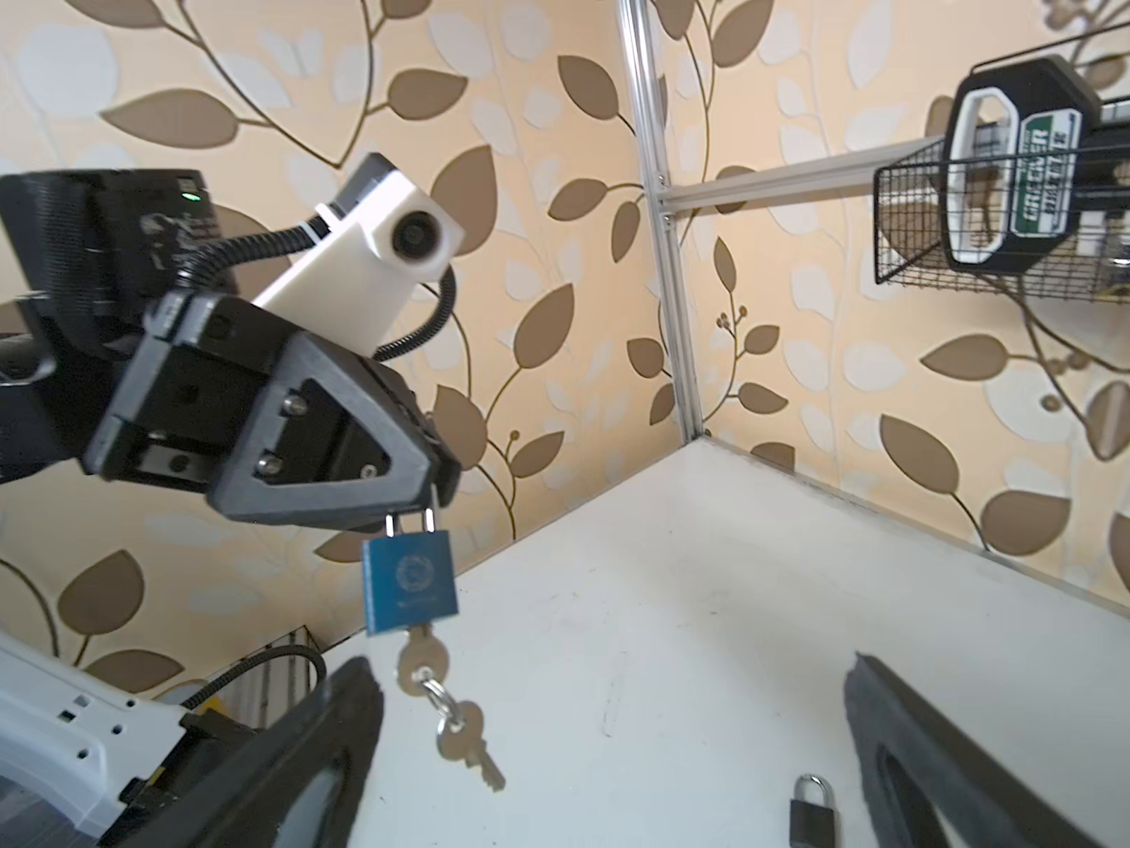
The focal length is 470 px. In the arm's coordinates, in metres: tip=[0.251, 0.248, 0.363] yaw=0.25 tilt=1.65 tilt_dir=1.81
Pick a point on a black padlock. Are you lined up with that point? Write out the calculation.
Black padlock: pixel (810, 808)
Spot straight below the gripper: below the picture
Offset right in the picture: about 0.093 m
Offset up in the picture: about 0.164 m
Picture right, in the arm's axes = (cos(yaw), sin(yaw)) = (cos(0.25), sin(0.25)) = (0.969, 0.247)
Picture up, in the arm's axes = (-sin(yaw), cos(yaw)) = (-0.247, 0.969)
Move = offset right * picture right + offset up * picture up = 0.093 * (0.969, 0.247) + 0.164 * (-0.247, 0.969) = (0.050, 0.182) m
Goal = tip + move = (0.251, 0.248) + (0.050, 0.182) = (0.301, 0.430) m
Length of the move = sqrt(0.050^2 + 0.182^2) = 0.189 m
Lined up (within 0.02 m)? 0.189 >= 0.02, so no
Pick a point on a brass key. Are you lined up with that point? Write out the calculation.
Brass key: pixel (420, 658)
Spot straight below the gripper: below the picture
Offset right in the picture: about -0.057 m
Offset up in the picture: about 0.031 m
Picture right, in the arm's axes = (cos(yaw), sin(yaw)) = (cos(0.25), sin(0.25)) = (0.969, 0.247)
Picture up, in the arm's axes = (-sin(yaw), cos(yaw)) = (-0.247, 0.969)
Move = offset right * picture right + offset up * picture up = -0.057 * (0.969, 0.247) + 0.031 * (-0.247, 0.969) = (-0.063, 0.016) m
Goal = tip + move = (0.251, 0.248) + (-0.063, 0.016) = (0.188, 0.264) m
Length of the move = sqrt((-0.063)^2 + 0.016^2) = 0.065 m
Lined up (within 0.02 m)? 0.065 >= 0.02, so no
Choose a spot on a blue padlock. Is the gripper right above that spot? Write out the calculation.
Blue padlock: pixel (407, 584)
Spot straight below the gripper: below the picture
Offset right in the picture: about -0.059 m
Offset up in the picture: about 0.041 m
Picture right, in the arm's axes = (cos(yaw), sin(yaw)) = (cos(0.25), sin(0.25)) = (0.969, 0.247)
Picture up, in the arm's axes = (-sin(yaw), cos(yaw)) = (-0.247, 0.969)
Move = offset right * picture right + offset up * picture up = -0.059 * (0.969, 0.247) + 0.041 * (-0.247, 0.969) = (-0.067, 0.025) m
Goal = tip + move = (0.251, 0.248) + (-0.067, 0.025) = (0.184, 0.273) m
Length of the move = sqrt((-0.067)^2 + 0.025^2) = 0.072 m
Lined up (within 0.02 m)? 0.072 >= 0.02, so no
